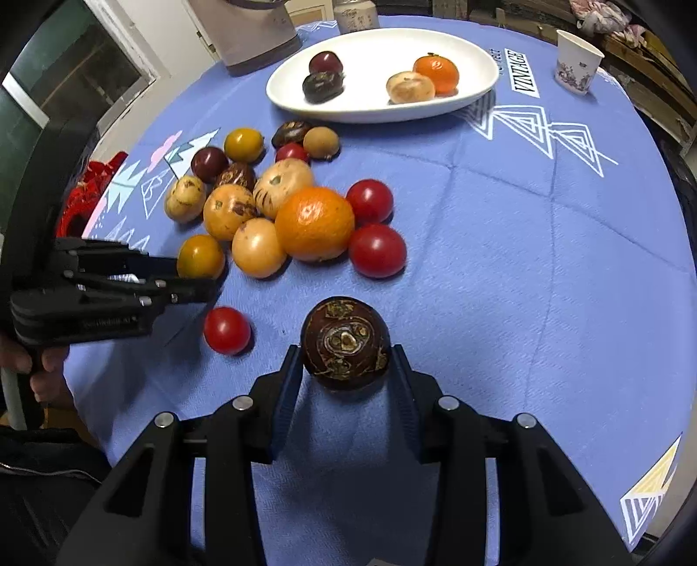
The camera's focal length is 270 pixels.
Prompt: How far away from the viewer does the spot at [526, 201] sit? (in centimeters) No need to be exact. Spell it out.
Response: fifteen centimetres

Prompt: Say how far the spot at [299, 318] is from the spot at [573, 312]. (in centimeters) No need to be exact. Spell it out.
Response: eighteen centimetres

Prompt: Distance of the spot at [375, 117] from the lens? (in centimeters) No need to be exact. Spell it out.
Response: eighteen centimetres

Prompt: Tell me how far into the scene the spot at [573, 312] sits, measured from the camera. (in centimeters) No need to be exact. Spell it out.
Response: twelve centimetres

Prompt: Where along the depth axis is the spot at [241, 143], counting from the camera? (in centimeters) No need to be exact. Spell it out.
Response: twenty centimetres

